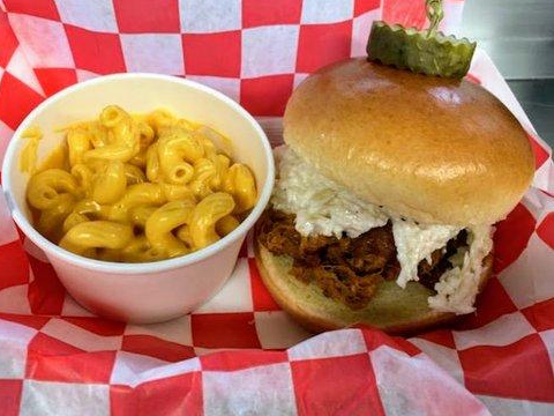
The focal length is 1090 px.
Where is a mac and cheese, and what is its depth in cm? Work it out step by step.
Position in the image: (139, 187)
Endpoints: (28, 192), (254, 185)
Span in the image = √((254 − 28)² + (192 − 185)²) = 226 px
Actual span ≈ 9.7 cm
Depth = focal length × actual span ÷ span in the image = 1090 × 9.7 ÷ 226 = 46.8 cm
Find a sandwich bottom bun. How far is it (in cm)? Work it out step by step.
Position in the image: (337, 313)
Endpoints: (266, 286), (457, 316)
Span in the image = √((457 − 266)² + (316 − 286)²) = 193 px
Actual span ≈ 8.3 cm
Depth = focal length × actual span ÷ span in the image = 1090 × 8.3 ÷ 193 = 46.9 cm
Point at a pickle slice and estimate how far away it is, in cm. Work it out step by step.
Position in the image: (420, 50)
Endpoints: (368, 39), (470, 60)
Span in the image = √((470 − 368)² + (60 − 39)²) = 104 px
Actual span ≈ 4.2 cm
Depth = focal length × actual span ÷ span in the image = 1090 × 4.2 ÷ 104 = 44.0 cm
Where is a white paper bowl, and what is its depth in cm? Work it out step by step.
Position in the image: (162, 275)
Endpoints: (141, 74), (146, 321)
Span in the image = √((146 − 141)² + (321 − 74)²) = 247 px
Actual span ≈ 10.6 cm
Depth = focal length × actual span ÷ span in the image = 1090 × 10.6 ÷ 247 = 46.8 cm
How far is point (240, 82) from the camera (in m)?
0.527
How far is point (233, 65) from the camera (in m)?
0.520
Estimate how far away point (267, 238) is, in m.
0.471
